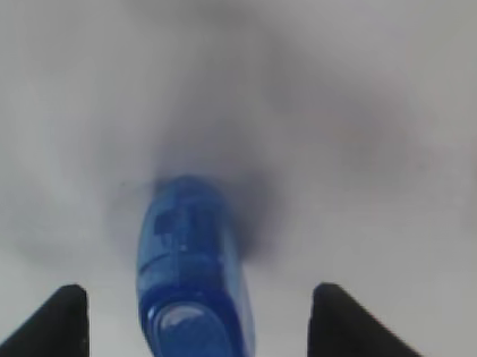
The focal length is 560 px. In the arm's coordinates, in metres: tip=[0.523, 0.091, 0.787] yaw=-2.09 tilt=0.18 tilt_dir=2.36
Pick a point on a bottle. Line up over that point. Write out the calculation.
Bottle: pixel (194, 307)
Spot straight below the gripper: (199, 325)
Offset right in the image ≈ 0.000 m
Offset up in the image ≈ 0.018 m
Image right, in the arm's axes = (cos(yaw), sin(yaw)) = (cos(-2.09), sin(-2.09)) = (-0.496, -0.868)
Image up, in the arm's axes = (-sin(yaw), cos(yaw)) = (0.868, -0.496)
Move = offset right × image right + offset up × image up = 0.000 × (-0.496, -0.868) + 0.018 × (0.868, -0.496) = (0.016, -0.009) m
New position = tip + move = (0.523, 0.091) + (0.016, -0.009) = (0.539, 0.082) m
Length of the move = √(0.016² + (-0.009)²) = 0.018 m
Lined up before moving (within 0.02 m)? 0.018 < 0.02, so yes
